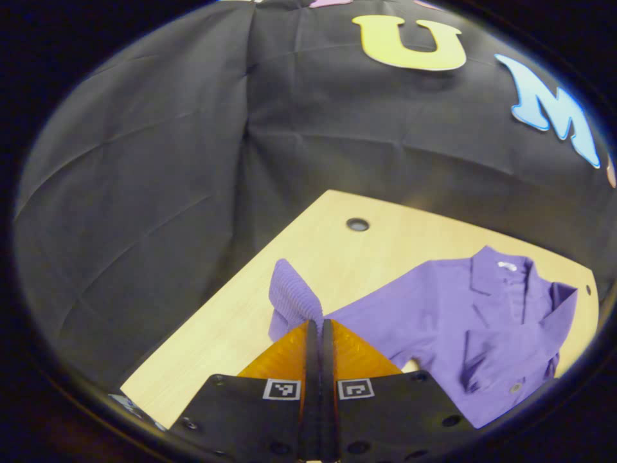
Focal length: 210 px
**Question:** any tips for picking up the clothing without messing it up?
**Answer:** Pinch the fabric gently and lift slowly so it doesn't snag or bunch up.

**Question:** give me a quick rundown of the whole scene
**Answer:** A purple jacket-like garment is laid out on a light wood tabletop, with one sleeve reaching toward the gripper. Behind the table hangs dark fabric with colorful letters on it, including a yellow U and a blue M. The gripper's orange and black fingers are at the bottom of the view.

**Question:** Which is nearer to the camera, would you say: the pale wooden table seen at x=319, y=257 or the purple garment seen at x=460, y=322? Return JSON.
**Answer:** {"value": "purple garment"}

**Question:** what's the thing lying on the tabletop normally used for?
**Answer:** Wearing on the upper body

